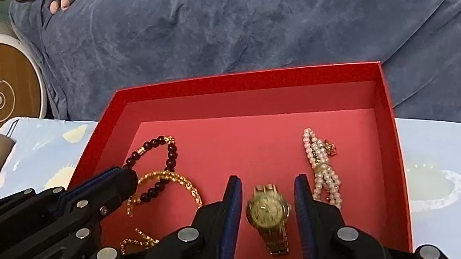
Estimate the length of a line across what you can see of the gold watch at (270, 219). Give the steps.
Actual size ~ 1.8 cm
Endpoints: (247, 219), (287, 219)
Apparent size = 287 - 247 = 40 px
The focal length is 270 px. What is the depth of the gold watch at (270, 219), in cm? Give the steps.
Distance = focal length * actual size / apparent size = 270 * 1.8 / 40 = 12.2 cm
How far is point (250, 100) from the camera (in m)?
0.23
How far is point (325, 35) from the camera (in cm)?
56.7
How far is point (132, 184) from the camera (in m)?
0.16
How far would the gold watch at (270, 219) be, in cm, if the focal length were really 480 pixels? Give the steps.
Distance = focal length * actual size / apparent size = 480 * 1.8 / 40 = 21.6 cm
